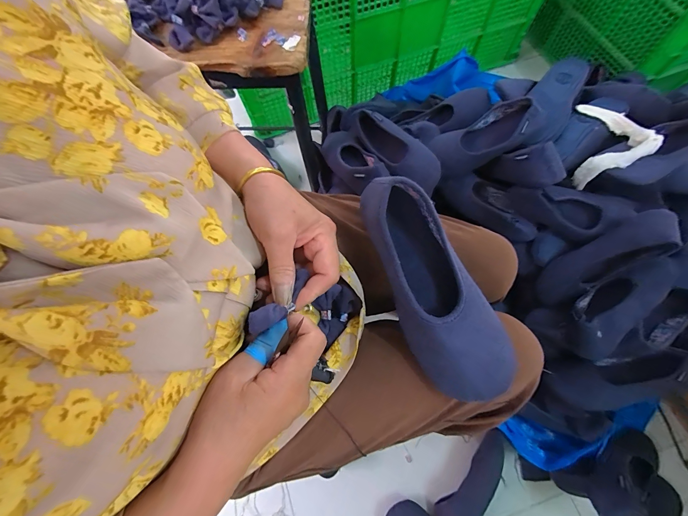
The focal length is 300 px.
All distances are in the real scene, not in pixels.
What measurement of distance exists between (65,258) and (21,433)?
7.2 cm

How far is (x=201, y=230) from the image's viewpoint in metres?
0.179

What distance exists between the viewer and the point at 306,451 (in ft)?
1.015

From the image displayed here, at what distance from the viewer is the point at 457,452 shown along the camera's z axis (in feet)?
2.321

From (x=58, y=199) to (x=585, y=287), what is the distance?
2.561 feet

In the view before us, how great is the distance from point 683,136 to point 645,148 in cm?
14.1

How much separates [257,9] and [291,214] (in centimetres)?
43.2

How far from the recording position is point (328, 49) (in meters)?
0.857

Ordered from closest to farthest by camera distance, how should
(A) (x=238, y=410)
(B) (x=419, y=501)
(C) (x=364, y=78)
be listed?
(A) (x=238, y=410)
(B) (x=419, y=501)
(C) (x=364, y=78)

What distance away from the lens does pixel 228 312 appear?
0.226 m

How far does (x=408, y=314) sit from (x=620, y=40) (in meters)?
1.224

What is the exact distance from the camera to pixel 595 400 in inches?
22.53

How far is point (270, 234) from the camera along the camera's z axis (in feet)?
0.788

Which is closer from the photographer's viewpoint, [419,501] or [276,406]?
[276,406]

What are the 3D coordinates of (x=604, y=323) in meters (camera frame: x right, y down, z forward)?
(0.475, 0.120, 0.539)

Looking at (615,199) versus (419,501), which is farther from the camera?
(419,501)

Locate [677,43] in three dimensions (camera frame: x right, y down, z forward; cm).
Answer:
(84.8, -54.6, 75.4)

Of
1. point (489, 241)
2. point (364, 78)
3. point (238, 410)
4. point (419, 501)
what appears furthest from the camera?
point (364, 78)

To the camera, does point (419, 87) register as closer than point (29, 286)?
No

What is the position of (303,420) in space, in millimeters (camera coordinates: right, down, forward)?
(-41, 165, 300)

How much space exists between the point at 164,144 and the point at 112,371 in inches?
5.06

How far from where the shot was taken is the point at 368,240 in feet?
1.225

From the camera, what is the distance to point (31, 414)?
121 millimetres
